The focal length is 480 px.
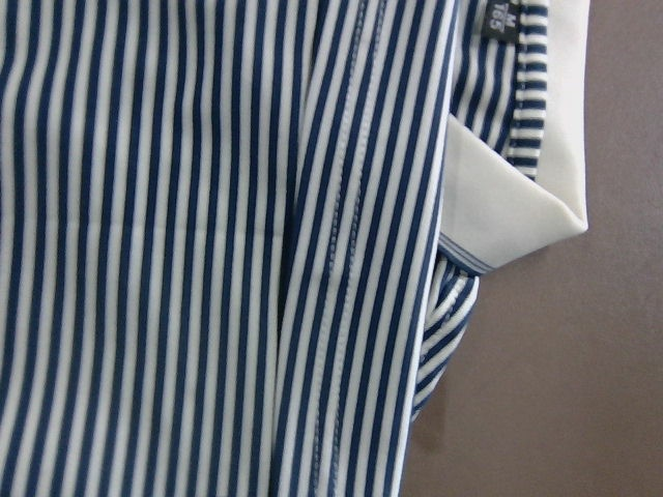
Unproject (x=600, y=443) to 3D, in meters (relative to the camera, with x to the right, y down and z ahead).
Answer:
(0.104, 0.077, 0.186)

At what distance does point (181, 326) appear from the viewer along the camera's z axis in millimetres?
151

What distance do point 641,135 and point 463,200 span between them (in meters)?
0.086

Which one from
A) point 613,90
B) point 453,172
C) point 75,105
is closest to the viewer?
point 75,105

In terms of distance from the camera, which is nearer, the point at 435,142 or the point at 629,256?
the point at 435,142

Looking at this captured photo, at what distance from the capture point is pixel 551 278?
0.180m

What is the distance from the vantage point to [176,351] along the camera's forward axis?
15.1 cm

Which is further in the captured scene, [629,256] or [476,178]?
[629,256]

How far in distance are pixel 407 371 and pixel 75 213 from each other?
4.49 inches

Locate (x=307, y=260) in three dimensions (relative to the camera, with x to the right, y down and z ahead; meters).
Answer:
(-0.008, 0.004, 0.153)

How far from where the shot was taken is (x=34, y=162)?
0.142 m

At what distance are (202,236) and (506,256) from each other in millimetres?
102

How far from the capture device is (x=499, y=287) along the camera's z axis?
0.578 feet

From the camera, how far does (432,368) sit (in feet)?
0.537

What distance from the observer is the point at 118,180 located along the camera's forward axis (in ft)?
0.478

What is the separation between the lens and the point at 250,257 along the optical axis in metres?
0.154

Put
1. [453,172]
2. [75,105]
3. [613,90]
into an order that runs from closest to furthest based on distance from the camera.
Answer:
[75,105] < [453,172] < [613,90]

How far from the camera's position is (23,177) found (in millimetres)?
142

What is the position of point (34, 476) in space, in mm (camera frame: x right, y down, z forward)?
(-89, 68, 141)

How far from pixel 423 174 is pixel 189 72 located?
0.080 meters

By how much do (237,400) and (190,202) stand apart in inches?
2.56

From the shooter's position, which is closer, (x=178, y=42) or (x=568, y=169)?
(x=178, y=42)

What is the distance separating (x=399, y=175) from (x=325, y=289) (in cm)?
4.3
